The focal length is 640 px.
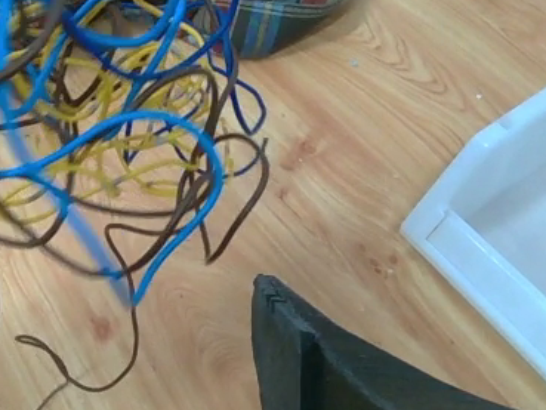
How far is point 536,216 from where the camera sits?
15.43 inches

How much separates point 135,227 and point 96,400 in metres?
0.115

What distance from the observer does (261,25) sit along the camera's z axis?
443mm

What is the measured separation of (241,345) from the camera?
0.369m

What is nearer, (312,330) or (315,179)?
(312,330)

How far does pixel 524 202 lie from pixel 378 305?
0.104m

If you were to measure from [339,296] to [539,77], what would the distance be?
19.4cm

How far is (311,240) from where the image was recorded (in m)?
0.397

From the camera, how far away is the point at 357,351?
101 millimetres

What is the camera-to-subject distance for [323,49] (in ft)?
1.531

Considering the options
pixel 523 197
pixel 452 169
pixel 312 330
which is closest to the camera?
pixel 312 330

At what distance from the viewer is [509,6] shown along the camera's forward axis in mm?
470

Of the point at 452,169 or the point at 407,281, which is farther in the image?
the point at 407,281

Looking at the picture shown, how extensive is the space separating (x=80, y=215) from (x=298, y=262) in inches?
5.88

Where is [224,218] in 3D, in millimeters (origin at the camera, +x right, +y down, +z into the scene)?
(-32, 8, 408)

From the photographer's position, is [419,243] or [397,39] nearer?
[419,243]

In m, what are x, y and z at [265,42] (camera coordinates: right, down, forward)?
(-0.007, -0.113, 0.451)

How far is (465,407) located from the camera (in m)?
0.079

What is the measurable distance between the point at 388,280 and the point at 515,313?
0.238ft

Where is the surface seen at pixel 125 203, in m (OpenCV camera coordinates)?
(-0.101, -0.001, 0.423)

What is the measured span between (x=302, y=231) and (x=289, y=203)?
0.84 inches

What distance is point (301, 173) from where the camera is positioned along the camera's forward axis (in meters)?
0.420

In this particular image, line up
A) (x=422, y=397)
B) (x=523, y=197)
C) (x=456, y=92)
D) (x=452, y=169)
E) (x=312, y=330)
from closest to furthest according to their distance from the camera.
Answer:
(x=422, y=397) < (x=312, y=330) < (x=452, y=169) < (x=523, y=197) < (x=456, y=92)
